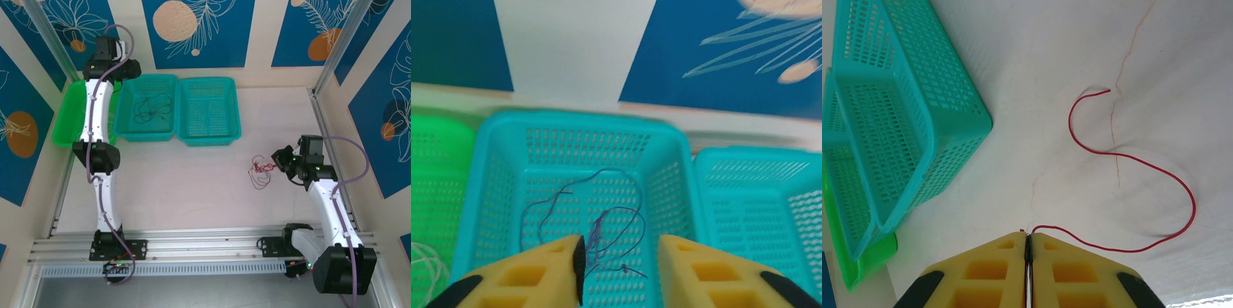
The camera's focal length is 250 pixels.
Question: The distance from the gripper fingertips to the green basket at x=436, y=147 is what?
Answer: approx 31.9 cm

